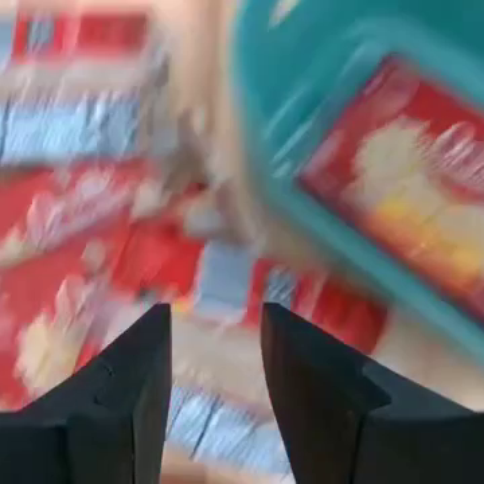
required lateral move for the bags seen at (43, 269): Left
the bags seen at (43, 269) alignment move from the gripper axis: Left: 0.09 m and down: 0.04 m
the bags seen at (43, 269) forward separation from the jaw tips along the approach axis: 0.12 m
